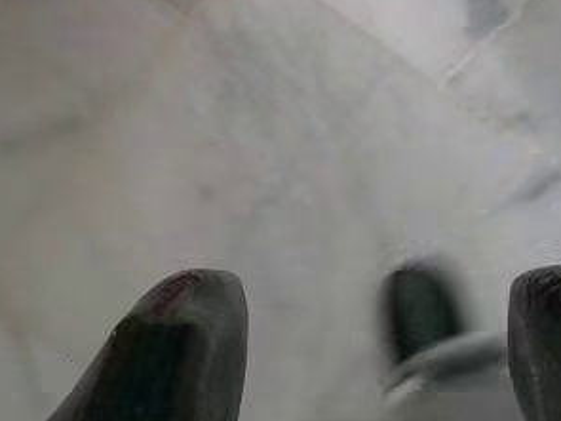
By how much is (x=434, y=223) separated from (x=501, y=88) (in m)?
0.129

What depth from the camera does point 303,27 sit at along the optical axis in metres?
0.681

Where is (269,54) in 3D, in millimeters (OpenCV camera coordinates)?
(-9, -138, 685)

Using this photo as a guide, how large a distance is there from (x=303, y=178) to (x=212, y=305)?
591 millimetres

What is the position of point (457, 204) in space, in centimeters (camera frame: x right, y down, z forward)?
(15.2, -0.5, 65.0)

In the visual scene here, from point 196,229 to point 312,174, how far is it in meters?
0.115

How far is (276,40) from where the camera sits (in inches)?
26.94

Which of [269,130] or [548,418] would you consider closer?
[548,418]

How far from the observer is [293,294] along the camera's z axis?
0.667 m

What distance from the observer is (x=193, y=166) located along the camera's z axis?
2.274 feet

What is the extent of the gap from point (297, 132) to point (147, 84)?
147 mm

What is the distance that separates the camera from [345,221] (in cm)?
66.4

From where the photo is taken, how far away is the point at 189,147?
69.5 centimetres

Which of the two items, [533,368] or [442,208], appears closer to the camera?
[533,368]

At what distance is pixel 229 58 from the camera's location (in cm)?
69.2

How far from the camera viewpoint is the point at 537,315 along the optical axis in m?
0.091

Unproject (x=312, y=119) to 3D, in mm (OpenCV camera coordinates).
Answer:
(29, -80, 675)

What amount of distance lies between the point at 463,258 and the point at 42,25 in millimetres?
451

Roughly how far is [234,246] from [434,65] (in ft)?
0.769

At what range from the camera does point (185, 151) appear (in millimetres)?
695
